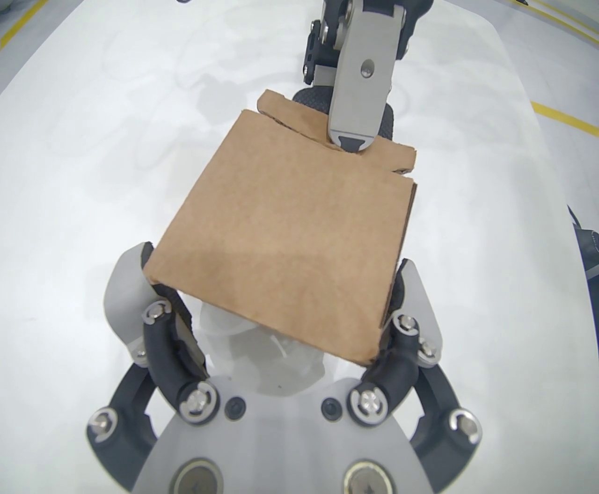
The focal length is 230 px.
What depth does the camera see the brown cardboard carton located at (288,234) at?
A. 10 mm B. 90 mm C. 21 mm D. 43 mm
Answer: B. 90 mm
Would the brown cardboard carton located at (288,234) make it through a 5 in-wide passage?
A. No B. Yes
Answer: B. Yes
